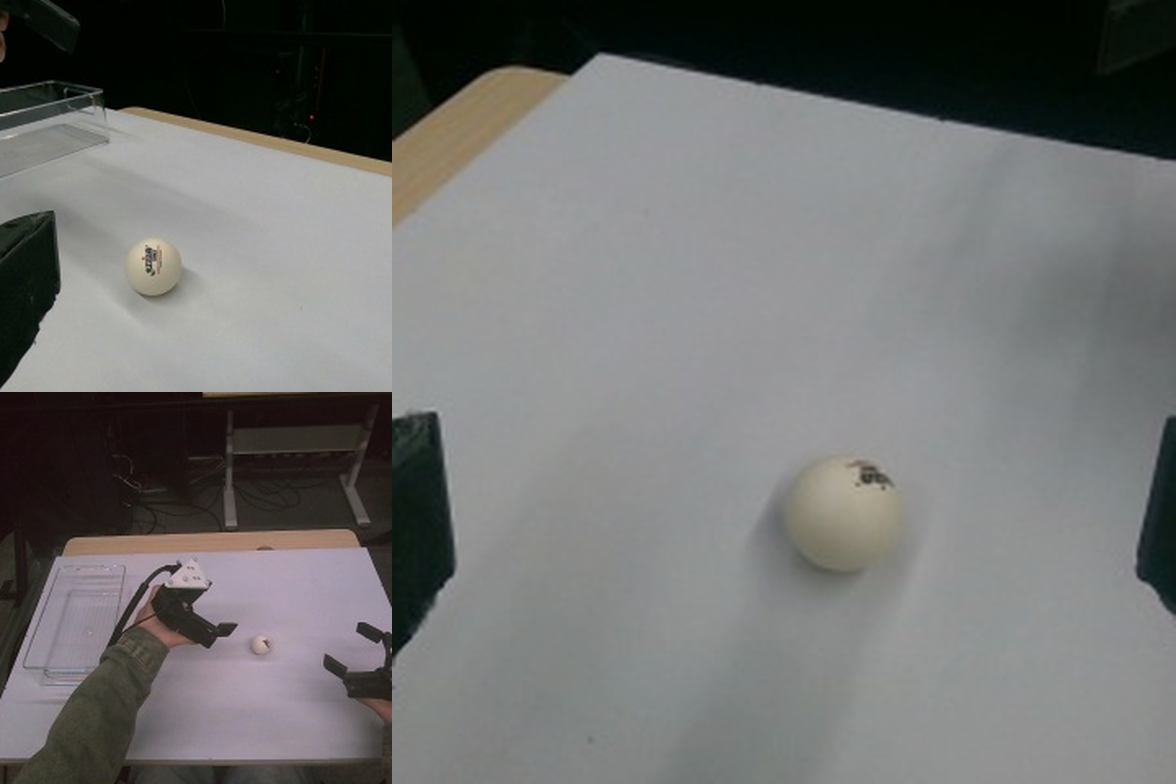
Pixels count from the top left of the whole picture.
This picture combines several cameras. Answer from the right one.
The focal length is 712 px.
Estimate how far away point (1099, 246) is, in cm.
35.9
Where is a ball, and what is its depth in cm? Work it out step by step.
Location: (841, 511)
Endpoints: (799, 470), (885, 556)
Apparent size = √((885 − 799)² + (556 − 470)²) = 122 px
True size ≈ 4.0 cm
Depth = focal length × true size ÷ apparent size = 712 × 4.0 ÷ 122 = 23.3 cm
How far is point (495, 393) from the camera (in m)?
0.32
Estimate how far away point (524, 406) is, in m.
0.31
